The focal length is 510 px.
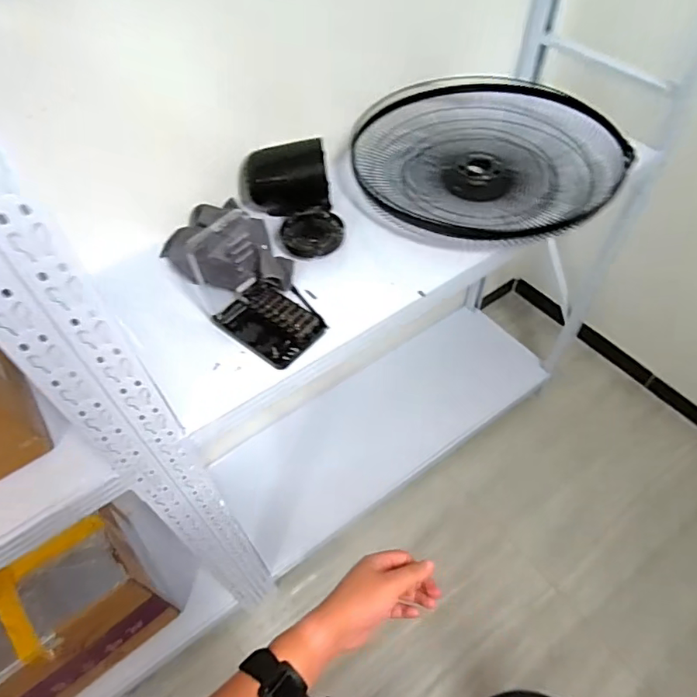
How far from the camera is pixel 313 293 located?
86.5 cm

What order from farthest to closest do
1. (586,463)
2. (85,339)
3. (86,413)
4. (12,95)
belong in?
(586,463) → (12,95) → (86,413) → (85,339)

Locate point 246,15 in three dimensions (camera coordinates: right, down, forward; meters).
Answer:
(-0.170, -0.547, 0.894)

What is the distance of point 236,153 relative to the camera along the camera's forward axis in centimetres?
98.9

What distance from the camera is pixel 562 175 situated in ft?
3.318

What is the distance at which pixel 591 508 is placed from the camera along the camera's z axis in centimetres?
149.7

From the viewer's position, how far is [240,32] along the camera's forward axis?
901mm

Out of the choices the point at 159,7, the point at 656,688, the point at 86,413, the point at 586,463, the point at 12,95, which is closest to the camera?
the point at 86,413

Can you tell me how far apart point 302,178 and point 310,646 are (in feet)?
2.704

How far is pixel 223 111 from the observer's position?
941 mm

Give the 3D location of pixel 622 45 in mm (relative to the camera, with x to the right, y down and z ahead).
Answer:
(623, -687, 1239)

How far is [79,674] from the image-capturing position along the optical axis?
107.5 cm

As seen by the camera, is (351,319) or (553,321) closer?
(351,319)

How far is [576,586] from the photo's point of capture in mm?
1354

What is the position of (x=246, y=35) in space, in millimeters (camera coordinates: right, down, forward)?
(-173, -526, 910)

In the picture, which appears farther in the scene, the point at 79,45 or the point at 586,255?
the point at 586,255

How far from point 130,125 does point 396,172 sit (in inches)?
19.01

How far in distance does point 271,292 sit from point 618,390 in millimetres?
1338

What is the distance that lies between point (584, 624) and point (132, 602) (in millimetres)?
1143

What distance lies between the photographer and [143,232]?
902mm

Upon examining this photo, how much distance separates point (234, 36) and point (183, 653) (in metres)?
1.342

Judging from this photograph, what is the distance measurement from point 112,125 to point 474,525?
4.285 feet

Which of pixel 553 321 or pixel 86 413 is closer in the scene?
pixel 86 413
